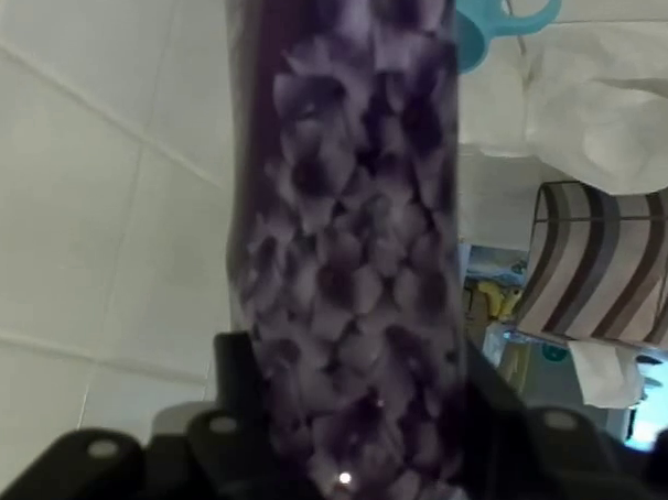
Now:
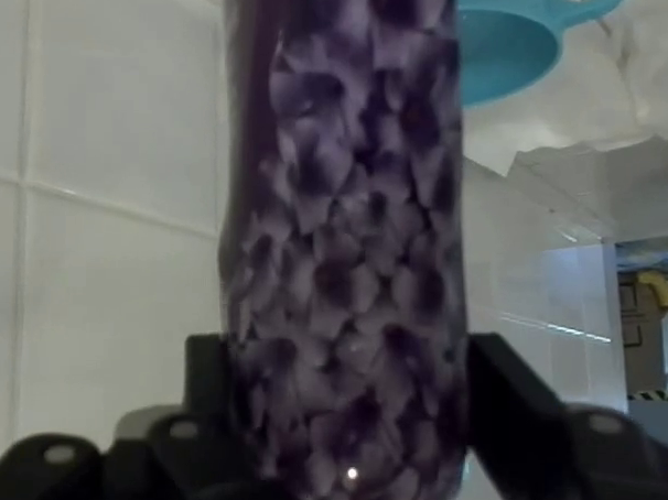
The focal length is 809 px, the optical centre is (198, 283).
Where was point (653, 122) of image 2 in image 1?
[536, 142]
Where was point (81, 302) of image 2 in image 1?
[10, 166]
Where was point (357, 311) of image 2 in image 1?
moved
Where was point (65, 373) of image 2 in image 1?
out of view
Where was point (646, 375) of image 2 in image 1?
hidden
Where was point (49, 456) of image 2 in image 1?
on the gripper
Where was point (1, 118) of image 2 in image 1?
out of view
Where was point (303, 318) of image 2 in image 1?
moved
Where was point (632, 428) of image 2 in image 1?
on the gripper
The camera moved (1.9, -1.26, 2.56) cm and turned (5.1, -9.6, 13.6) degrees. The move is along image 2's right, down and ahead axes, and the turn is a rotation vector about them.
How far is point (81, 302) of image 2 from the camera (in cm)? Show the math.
Same point in image 1: (10, 166)
Lens distortion: small
Corrected for the turn = (10, 166) rotated by (-5.1, 9.6, -13.6) degrees = (135, 270)
Parallax in x = 135 - 81 = 54 px
Pixels from centre = 135 - 198 = -63 px
Depth = (focal length × move right - pixels from centre × move ahead) / parallax = (809 × 1.9 - (-63) × 2.56) / 54 = (1537.1 - (-161.28)) / 54 = 1698.38 / 54 = 31.5 cm
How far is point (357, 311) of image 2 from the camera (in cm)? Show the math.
Same point in image 1: it moved, so can't triangulate
Depth ≈ 14.4 cm
